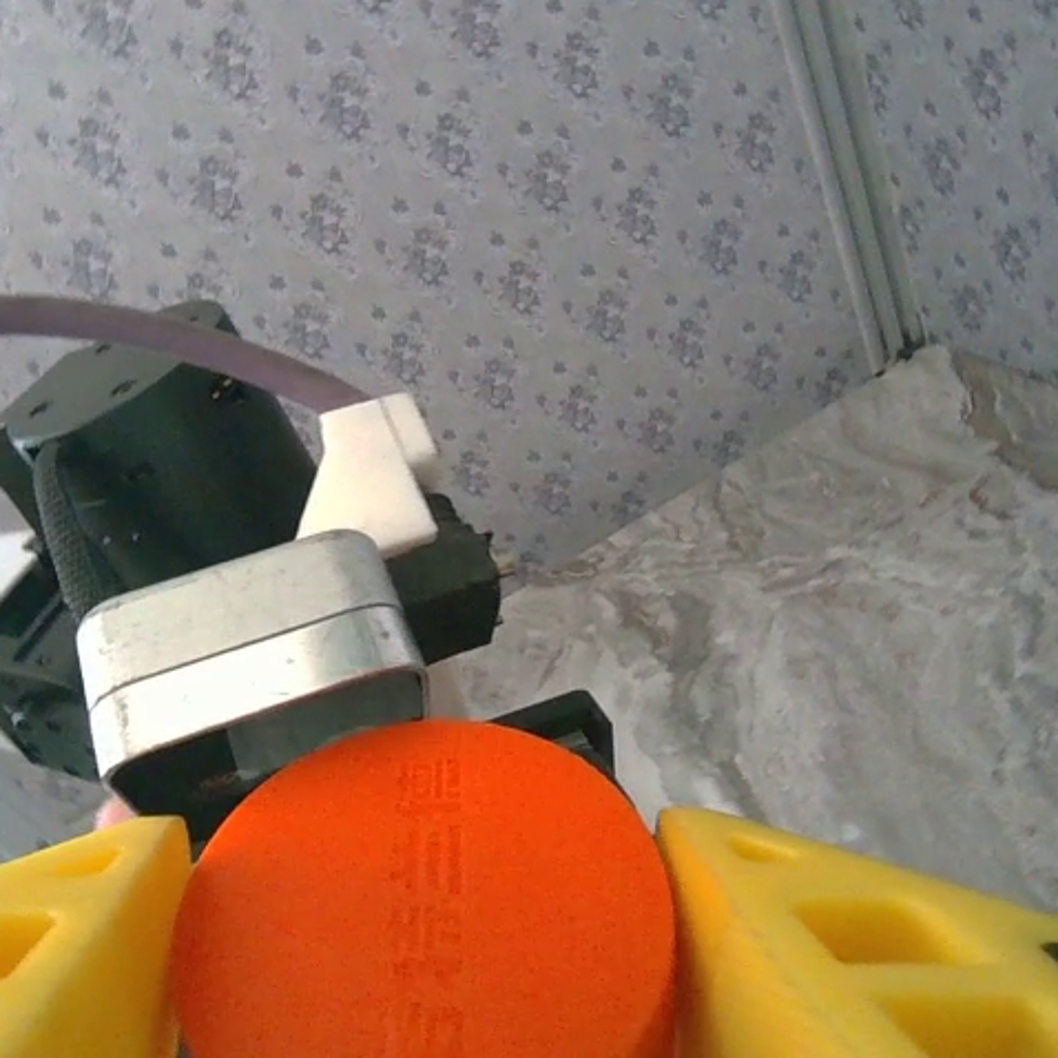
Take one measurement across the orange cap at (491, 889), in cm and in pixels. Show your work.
Real span ~ 4.7 cm
Endpoints: (187, 889), (669, 889)
Apparent span = 669 - 187 = 482 px
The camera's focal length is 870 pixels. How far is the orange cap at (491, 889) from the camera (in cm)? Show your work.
Distance = focal length * real span / apparent span = 870 * 4.7 / 482 = 8.5 cm
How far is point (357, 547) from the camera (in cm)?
11.5
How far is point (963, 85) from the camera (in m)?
0.600
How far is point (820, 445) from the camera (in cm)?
74.4
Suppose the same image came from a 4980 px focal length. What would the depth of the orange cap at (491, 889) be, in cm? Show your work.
Distance = focal length * real span / apparent span = 4980 * 4.7 / 482 = 48.6 cm
